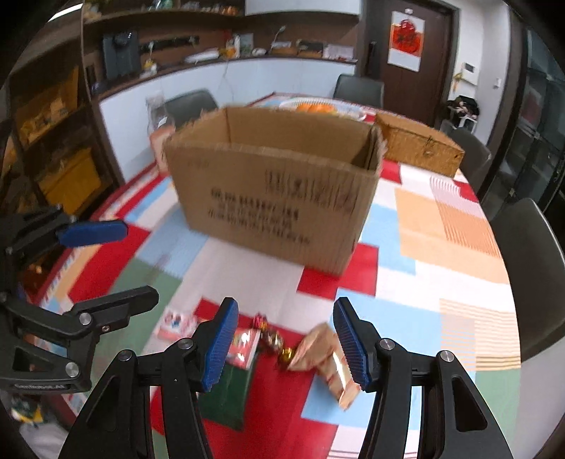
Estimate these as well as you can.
**Question:** I want to know how far the wicker box near (420,148) is from the camera. Report lengths in mm.
**Answer:** 437

**Question:** distance from camera to the table near (441,226)? Report lengths in mm.
**Answer:** 331

**Question:** how far away is the foil candies near (273,339) from the tan snack bag near (328,357)
Report lengths in mm.
**Answer:** 57

**Question:** The spot at (316,248) is how far from the camera? Report lengths in mm.
**Answer:** 233

**Question:** How much distance separates the camera from the spot at (258,218)? Report lengths in mm.
**Answer:** 230

